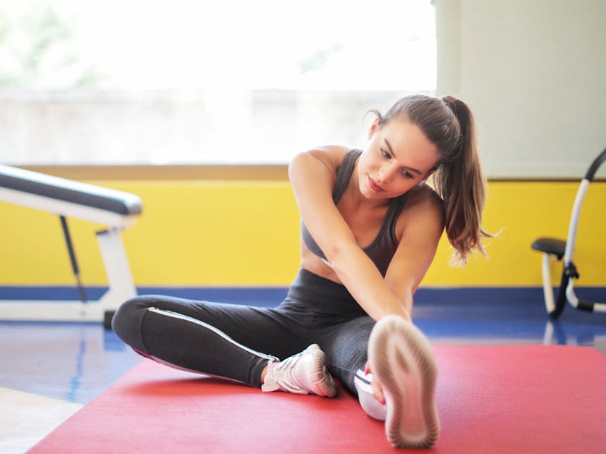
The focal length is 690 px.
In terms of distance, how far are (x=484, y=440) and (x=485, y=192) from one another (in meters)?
0.56

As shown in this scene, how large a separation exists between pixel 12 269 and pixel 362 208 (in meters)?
2.28

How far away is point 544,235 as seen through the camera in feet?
10.8

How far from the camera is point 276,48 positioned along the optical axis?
3503 mm

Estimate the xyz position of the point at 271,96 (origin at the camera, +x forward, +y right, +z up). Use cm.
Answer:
(350, -16, 67)

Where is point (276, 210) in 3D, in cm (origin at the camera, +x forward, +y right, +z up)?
(328, -13, 8)

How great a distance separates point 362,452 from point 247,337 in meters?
0.57

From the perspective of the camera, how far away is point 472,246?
60.6 inches

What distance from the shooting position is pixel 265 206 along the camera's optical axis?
10.8ft

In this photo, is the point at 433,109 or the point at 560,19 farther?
the point at 560,19

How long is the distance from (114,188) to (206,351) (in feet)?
6.42

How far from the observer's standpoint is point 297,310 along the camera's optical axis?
1.66m

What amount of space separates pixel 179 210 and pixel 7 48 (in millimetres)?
1266

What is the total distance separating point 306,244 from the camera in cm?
165

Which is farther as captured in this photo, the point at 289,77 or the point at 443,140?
the point at 289,77

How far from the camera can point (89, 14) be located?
3.47 m

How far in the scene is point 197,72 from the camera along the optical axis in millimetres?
3499

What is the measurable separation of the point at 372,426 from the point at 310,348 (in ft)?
0.95

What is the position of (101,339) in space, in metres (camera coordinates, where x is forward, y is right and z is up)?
(2.35, -0.70, -0.39)

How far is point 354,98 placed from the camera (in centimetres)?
353

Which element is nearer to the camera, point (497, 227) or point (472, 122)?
point (472, 122)
